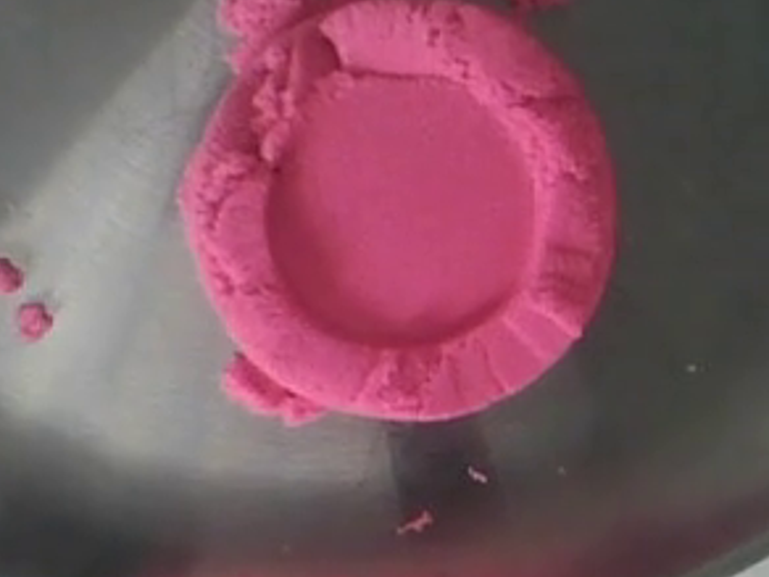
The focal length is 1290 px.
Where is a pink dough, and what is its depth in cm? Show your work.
Location: (401, 183)
Edge pixels: (190, 162), (612, 255)
Size in the image = √((612 − 190)² + (255 − 162)²) = 432 px
Real size ≈ 6.2 cm
Distance = focal length × real size / size in the image = 1290 × 6.2 / 432 = 18.5 cm
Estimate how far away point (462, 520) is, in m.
0.217
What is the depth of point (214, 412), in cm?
21.8
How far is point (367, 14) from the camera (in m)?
0.183
